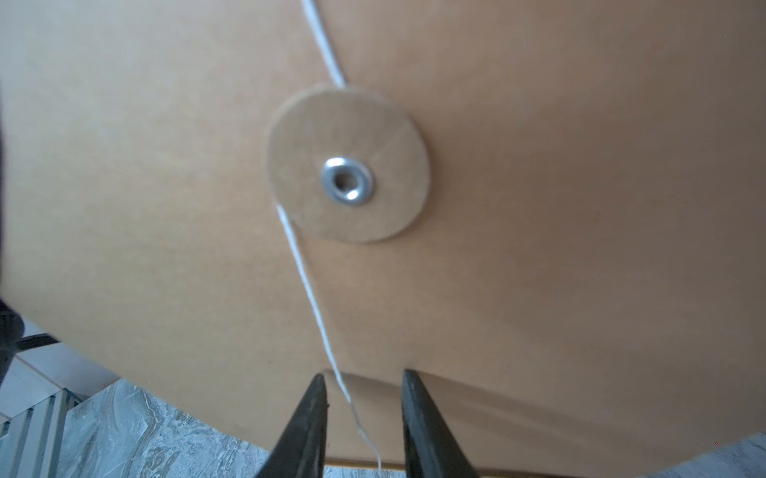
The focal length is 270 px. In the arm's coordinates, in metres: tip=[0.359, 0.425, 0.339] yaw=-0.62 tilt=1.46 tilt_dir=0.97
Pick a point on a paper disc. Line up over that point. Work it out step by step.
Paper disc: pixel (348, 165)
Where the gripper would land: (369, 388)
Gap right in the picture: about 0.006 m (measured parallel to the ground, though from here the point appears left of the landing spot)
Gap up in the picture: about -0.002 m
Picture right, in the arm's axes = (cos(yaw), sin(yaw)) = (cos(-0.62), sin(-0.62)) = (0.814, -0.581)
Picture up, in the arm's axes = (-sin(yaw), cos(yaw)) = (0.581, 0.814)
Move = gap right * picture right + gap up * picture up = 0.006 * (0.814, -0.581) + (-0.002) * (0.581, 0.814) = (0.004, -0.005) m
Goal = tip + move = (0.359, 0.425) + (0.004, -0.005) = (0.363, 0.420) m
Distance to move = sqrt(0.004^2 + (-0.005)^2) = 0.006 m
Lined up before moving (within 0.02 m)? 0.006 < 0.02, so yes
